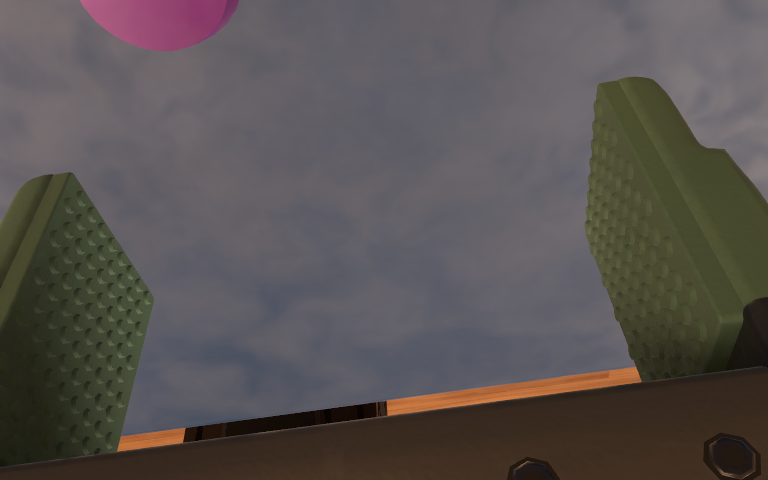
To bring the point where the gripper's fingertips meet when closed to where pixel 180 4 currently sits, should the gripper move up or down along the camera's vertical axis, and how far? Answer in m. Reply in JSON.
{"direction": "up", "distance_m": 0.039}

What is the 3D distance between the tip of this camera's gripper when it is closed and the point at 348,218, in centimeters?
17.4

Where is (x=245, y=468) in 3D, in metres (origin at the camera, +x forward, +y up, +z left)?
(0.066, -0.023, 0.014)

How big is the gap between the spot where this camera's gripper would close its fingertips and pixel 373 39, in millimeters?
130

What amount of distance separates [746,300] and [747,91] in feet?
0.744

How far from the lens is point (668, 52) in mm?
253

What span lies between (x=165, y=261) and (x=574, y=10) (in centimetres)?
21.3

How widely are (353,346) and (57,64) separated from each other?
209 mm

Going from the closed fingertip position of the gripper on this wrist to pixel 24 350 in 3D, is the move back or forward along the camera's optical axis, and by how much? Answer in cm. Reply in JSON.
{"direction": "back", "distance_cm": 3.2}

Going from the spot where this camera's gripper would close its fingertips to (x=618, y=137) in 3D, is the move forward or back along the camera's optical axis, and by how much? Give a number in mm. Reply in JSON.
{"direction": "back", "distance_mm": 25}

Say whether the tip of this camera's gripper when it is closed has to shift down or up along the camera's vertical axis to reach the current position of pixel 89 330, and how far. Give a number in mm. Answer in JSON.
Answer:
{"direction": "down", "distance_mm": 23}

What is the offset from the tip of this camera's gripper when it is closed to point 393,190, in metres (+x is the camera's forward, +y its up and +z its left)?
(0.163, 0.015, -0.011)

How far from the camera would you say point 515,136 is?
27.7 centimetres

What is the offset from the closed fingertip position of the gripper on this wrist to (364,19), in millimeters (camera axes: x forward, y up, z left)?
(106, 72, 0)

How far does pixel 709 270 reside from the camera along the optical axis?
0.082m

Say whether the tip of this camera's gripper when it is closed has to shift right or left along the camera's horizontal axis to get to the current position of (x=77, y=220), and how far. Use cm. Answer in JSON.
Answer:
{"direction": "left", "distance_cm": 4.8}

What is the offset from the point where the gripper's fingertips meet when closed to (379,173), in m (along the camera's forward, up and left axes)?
(0.156, 0.022, -0.005)

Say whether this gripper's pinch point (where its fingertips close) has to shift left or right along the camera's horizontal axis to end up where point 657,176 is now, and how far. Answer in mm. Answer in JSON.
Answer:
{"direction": "right", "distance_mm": 47}

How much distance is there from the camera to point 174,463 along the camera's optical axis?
0.068 meters

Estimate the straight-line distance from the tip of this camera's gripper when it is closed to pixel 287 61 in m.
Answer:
0.133
